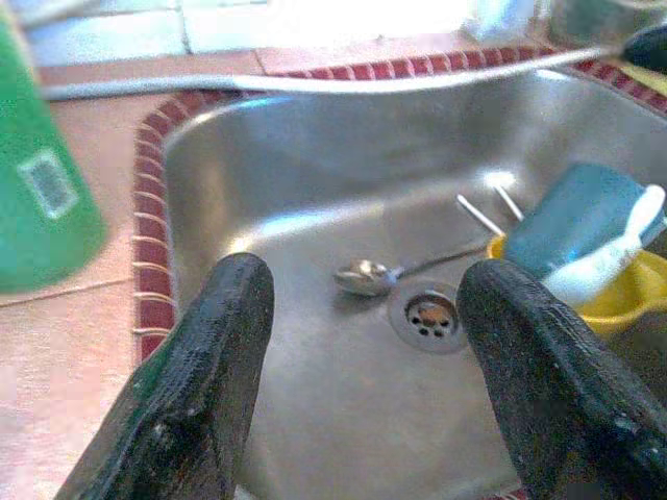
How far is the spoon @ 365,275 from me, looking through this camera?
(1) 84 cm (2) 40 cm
(2) 40 cm
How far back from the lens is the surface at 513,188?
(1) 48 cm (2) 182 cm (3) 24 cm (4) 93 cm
(1) 48 cm
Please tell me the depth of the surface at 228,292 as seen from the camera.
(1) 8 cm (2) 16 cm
(1) 8 cm
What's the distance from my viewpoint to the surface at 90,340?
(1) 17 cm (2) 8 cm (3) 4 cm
(1) 17 cm
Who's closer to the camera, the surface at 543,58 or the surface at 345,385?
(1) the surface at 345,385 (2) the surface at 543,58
(1) the surface at 345,385
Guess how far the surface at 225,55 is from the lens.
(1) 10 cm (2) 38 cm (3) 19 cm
(2) 38 cm
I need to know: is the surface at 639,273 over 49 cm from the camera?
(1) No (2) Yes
(1) No
